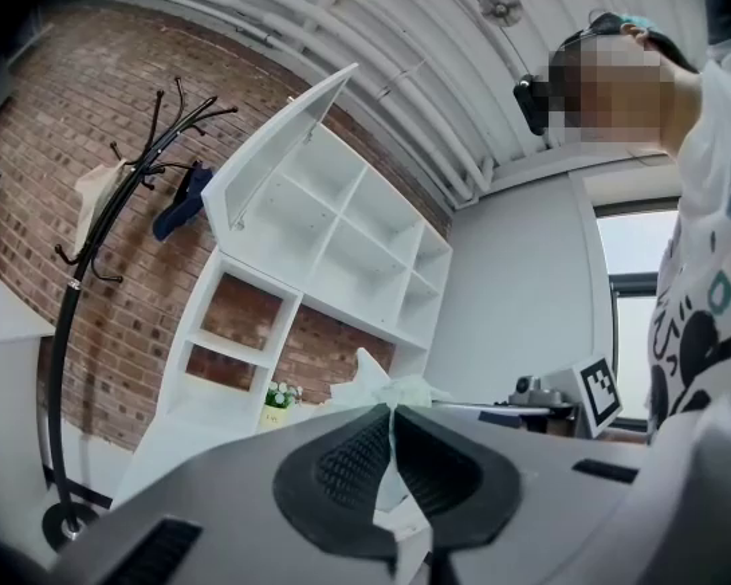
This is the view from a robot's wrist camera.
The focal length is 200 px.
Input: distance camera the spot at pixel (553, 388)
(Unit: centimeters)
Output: 13.6
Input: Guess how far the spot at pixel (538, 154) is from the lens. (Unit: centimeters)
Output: 110.2
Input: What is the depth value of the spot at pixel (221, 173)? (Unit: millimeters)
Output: 282
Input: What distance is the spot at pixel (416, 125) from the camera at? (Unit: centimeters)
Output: 109.1
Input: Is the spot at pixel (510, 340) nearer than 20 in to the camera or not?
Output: no
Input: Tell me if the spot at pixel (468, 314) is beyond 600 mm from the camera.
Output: yes
